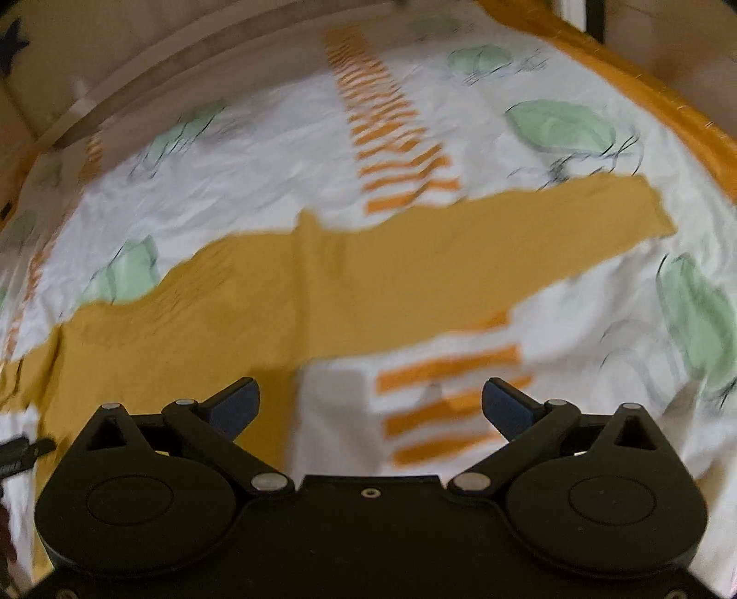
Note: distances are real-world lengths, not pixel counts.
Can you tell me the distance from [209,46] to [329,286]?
94.5cm

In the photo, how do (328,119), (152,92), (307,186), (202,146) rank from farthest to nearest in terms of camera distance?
(152,92) > (202,146) > (328,119) > (307,186)

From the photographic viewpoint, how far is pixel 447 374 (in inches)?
8.22

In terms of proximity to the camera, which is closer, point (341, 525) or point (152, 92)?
point (341, 525)

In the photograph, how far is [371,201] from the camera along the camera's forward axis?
1.012 feet

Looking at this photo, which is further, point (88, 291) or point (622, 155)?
point (88, 291)

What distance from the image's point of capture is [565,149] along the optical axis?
0.935 feet

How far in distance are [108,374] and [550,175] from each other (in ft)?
1.570

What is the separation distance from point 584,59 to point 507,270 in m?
0.469

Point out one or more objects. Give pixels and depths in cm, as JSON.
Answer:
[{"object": "sweater", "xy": [230, 322], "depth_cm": 26.3}]

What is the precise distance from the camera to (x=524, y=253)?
23.4 centimetres

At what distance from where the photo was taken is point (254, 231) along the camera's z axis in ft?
1.046

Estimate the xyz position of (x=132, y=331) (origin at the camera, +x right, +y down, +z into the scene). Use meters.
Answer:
(-0.251, 0.028, 0.295)

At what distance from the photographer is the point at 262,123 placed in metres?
0.483

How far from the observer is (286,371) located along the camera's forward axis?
0.231m

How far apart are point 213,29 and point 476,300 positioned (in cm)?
97.3

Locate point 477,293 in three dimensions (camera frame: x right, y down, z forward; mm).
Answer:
(71, -8, 230)

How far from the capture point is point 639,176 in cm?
24.5
